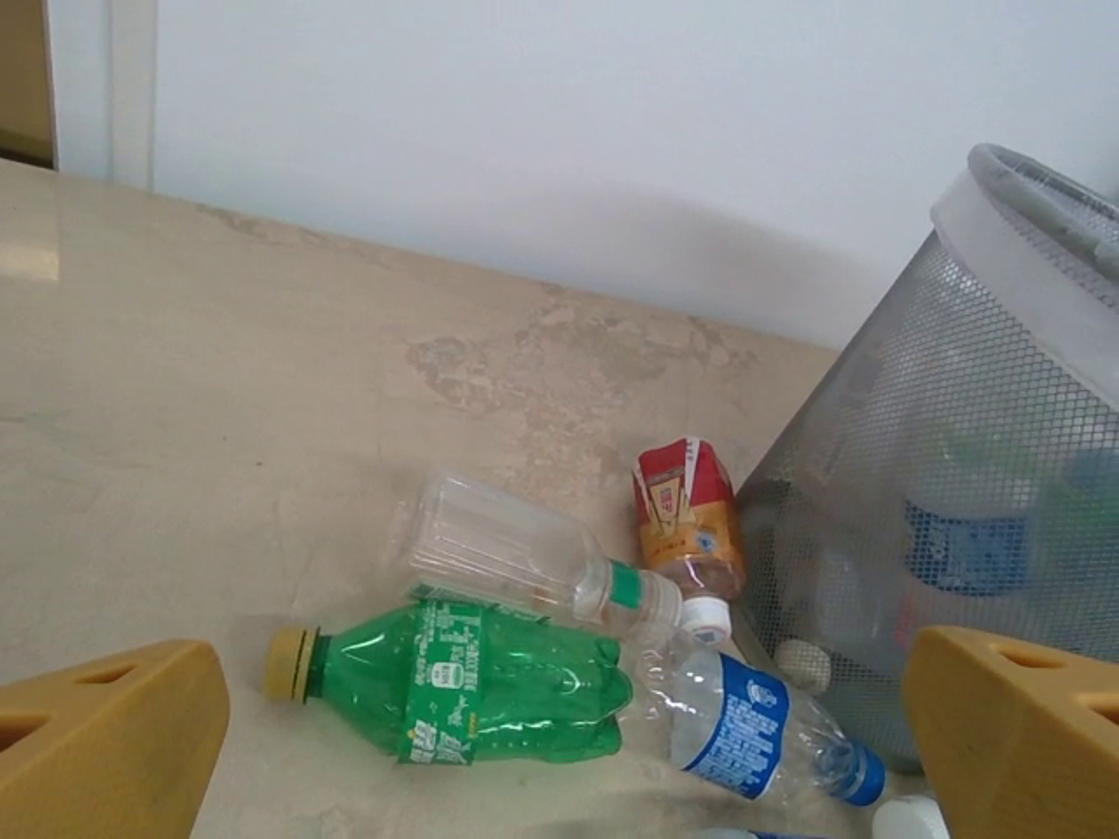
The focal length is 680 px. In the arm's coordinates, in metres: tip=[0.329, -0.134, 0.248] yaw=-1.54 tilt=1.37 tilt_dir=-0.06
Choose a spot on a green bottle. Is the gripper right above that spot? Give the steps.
Green bottle: pixel (471, 682)
Where the gripper would land: below the picture
Offset right in the picture: about 0.040 m
Offset up in the picture: about 0.106 m
Picture right, in the arm's axes = (cos(yaw), sin(yaw)) = (cos(-1.54), sin(-1.54)) = (0.031, -1.000)
Picture up, in the arm's axes = (-sin(yaw), cos(yaw)) = (1.000, 0.031)
Move = offset right * picture right + offset up * picture up = 0.040 * (0.031, -1.000) + 0.106 * (1.000, 0.031) = (0.107, -0.037) m
Target = tip + move = (0.329, -0.134) + (0.107, -0.037) = (0.436, -0.171) m
Length of the move = sqrt(0.107^2 + (-0.037)^2) = 0.113 m
Lined up (within 0.02 m)? 0.113 >= 0.02, so no
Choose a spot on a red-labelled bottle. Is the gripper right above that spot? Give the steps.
Red-labelled bottle: pixel (688, 516)
Where the gripper would land: below the picture
Offset right in the picture: about 0.157 m
Offset up in the picture: about 0.229 m
Picture right, in the arm's axes = (cos(yaw), sin(yaw)) = (cos(-1.54), sin(-1.54)) = (0.031, -1.000)
Picture up, in the arm's axes = (-sin(yaw), cos(yaw)) = (1.000, 0.031)
Move = offset right * picture right + offset up * picture up = 0.157 * (0.031, -1.000) + 0.229 * (1.000, 0.031) = (0.234, -0.150) m
Target = tip + move = (0.329, -0.134) + (0.234, -0.150) = (0.563, -0.284) m
Length of the move = sqrt(0.234^2 + (-0.150)^2) = 0.278 m
Lined up (within 0.02 m)? 0.278 >= 0.02, so no
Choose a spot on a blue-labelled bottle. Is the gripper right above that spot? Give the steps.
Blue-labelled bottle: pixel (750, 724)
Where the gripper would land: below the picture
Offset right in the picture: about 0.183 m
Offset up in the picture: about 0.113 m
Picture right, in the arm's axes = (cos(yaw), sin(yaw)) = (cos(-1.54), sin(-1.54)) = (0.031, -1.000)
Picture up, in the arm's axes = (-sin(yaw), cos(yaw)) = (1.000, 0.031)
Move = offset right * picture right + offset up * picture up = 0.183 * (0.031, -1.000) + 0.113 * (1.000, 0.031) = (0.119, -0.179) m
Target = tip + move = (0.329, -0.134) + (0.119, -0.179) = (0.448, -0.313) m
Length of the move = sqrt(0.119^2 + (-0.179)^2) = 0.215 m
Lined up (within 0.02 m)? 0.215 >= 0.02, so no
